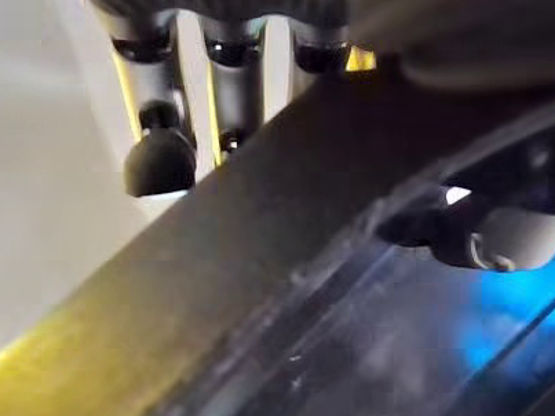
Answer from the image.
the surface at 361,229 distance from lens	59 millimetres
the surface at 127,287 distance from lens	62 millimetres
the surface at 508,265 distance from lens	83 millimetres
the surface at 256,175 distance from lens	68 millimetres
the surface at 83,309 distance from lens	62 millimetres
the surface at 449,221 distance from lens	78 millimetres
